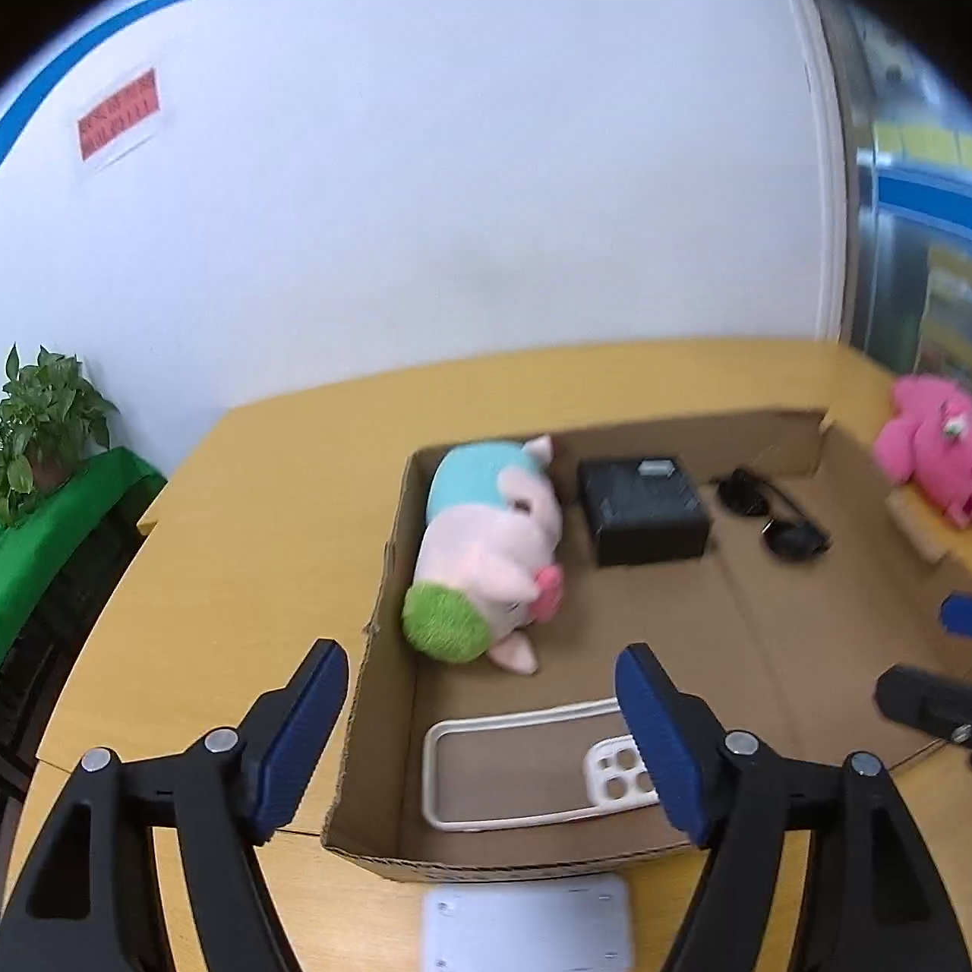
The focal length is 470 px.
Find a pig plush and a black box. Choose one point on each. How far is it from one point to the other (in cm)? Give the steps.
Pig plush: at (490, 557), depth: about 28.3 cm
Black box: at (642, 512), depth: about 36.0 cm
Difference in the image plane: about 12.7 cm
Depth difference = 36.0 - 28.3 = 7.7 cm
Distance = sqrt(difference in the image plane^2 + depth difference^2) = sqrt(12.7^2 + 7.7^2) = 14.9 cm
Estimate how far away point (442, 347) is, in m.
0.828
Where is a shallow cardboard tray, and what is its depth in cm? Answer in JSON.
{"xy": [782, 641], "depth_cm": 28.9}
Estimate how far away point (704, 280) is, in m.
0.737
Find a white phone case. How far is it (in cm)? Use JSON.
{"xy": [524, 762], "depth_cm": 26.0}
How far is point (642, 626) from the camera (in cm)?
32.7
